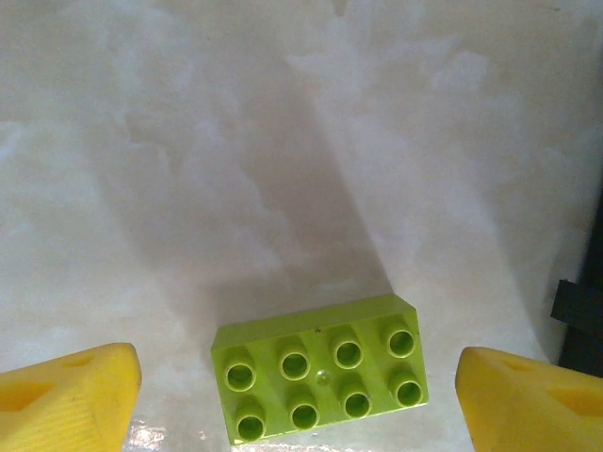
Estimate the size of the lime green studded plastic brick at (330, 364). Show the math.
Actual size ≈ 6.2 cm
Edge pixels: (219, 387), (420, 347)
Size in pixels = √((420 - 219)² + (387 - 347)²) = 205 px
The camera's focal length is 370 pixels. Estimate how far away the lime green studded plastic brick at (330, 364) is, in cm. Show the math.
Distance = focal length · actual size / size in pixels = 370 · 6.2 / 205 = 11.2 cm
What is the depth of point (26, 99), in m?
0.118
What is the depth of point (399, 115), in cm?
12.7
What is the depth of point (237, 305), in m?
0.128
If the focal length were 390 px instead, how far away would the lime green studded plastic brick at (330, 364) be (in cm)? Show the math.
Distance = focal length · actual size / size in pixels = 390 · 6.2 / 205 = 11.8 cm
